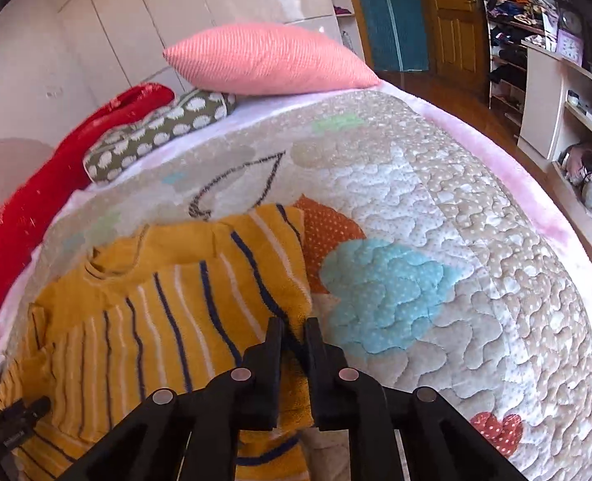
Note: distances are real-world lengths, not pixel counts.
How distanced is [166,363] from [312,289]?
0.384 feet

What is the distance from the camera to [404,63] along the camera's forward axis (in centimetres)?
216.2

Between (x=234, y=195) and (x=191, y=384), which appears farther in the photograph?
(x=234, y=195)

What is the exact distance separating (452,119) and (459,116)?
1627 mm

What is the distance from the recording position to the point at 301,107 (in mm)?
421

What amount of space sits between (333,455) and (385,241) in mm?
146

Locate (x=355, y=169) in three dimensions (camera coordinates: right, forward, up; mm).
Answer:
(58, 240, 70)

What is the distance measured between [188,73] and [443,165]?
39.9 cm

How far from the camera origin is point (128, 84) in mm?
1473

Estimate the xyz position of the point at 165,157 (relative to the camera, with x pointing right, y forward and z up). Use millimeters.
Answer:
(-263, 452, 175)

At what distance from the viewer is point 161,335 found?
160 mm

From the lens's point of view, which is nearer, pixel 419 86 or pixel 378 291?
pixel 378 291

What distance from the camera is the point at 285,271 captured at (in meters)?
0.148

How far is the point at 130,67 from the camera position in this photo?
137.0 cm

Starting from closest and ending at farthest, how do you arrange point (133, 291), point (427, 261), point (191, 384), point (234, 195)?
point (191, 384) → point (427, 261) → point (133, 291) → point (234, 195)

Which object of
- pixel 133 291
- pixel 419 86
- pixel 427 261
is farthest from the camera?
pixel 419 86

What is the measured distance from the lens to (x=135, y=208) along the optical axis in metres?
0.334

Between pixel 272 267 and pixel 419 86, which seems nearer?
pixel 272 267

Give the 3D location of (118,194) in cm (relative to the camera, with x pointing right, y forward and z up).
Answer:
(-34.0, 39.7, 9.6)

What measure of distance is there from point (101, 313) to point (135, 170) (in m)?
0.387

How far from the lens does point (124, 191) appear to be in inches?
15.48

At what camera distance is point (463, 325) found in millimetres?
122

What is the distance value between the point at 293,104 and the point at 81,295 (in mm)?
477
